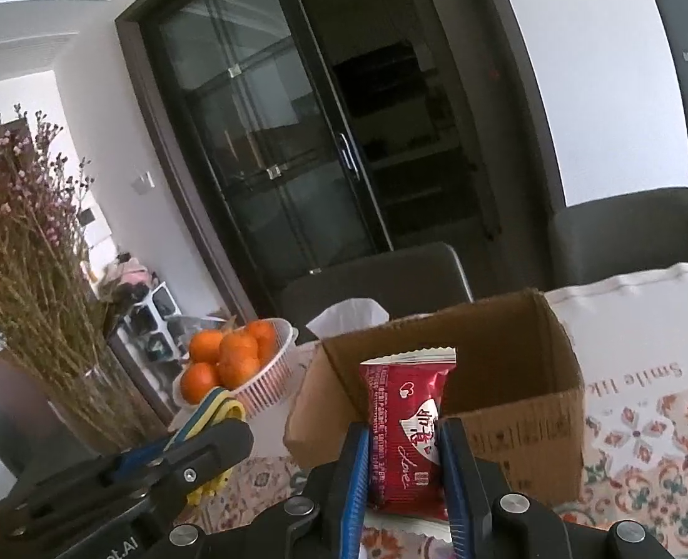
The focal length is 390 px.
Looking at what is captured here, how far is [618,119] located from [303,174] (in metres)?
1.277

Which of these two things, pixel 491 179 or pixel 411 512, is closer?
pixel 411 512

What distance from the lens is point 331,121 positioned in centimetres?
146.5

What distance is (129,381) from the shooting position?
45.3 centimetres

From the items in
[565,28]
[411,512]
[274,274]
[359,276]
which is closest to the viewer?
[411,512]

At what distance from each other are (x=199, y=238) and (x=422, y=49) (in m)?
2.516

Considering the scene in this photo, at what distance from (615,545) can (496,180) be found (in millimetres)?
1667

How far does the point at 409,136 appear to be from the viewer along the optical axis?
10.635ft

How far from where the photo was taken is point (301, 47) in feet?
4.449

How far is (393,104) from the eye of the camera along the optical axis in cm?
316.7

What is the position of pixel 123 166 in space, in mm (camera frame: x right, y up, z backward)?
(-1125, 596, -1666)

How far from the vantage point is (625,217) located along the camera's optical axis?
585 mm

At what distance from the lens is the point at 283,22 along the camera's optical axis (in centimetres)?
133.4

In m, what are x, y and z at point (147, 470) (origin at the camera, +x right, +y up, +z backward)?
(-0.070, -0.061, -0.108)

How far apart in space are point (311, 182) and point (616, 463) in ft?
4.993

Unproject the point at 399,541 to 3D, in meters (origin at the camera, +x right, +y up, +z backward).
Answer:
(0.046, -0.250, -0.306)

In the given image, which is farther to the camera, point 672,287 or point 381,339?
point 672,287

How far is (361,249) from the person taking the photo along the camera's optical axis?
1691 mm

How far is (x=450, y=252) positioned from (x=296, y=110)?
112.8 centimetres

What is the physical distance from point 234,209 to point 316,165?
1.520 ft

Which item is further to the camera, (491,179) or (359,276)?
(491,179)

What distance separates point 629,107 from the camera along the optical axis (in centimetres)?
102.8

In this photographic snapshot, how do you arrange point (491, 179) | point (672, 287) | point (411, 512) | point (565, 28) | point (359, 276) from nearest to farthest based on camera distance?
point (411, 512) < point (672, 287) < point (359, 276) < point (565, 28) < point (491, 179)
